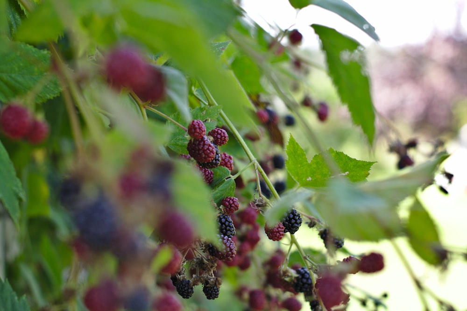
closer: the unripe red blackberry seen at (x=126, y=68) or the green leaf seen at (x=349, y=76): unripe red blackberry
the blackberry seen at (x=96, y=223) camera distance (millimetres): 251
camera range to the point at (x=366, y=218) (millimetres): 272
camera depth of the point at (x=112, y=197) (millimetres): 247
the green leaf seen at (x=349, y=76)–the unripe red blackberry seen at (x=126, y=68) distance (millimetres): 234
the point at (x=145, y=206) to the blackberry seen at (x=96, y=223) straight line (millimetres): 19
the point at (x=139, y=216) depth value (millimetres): 249
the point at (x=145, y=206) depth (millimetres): 250
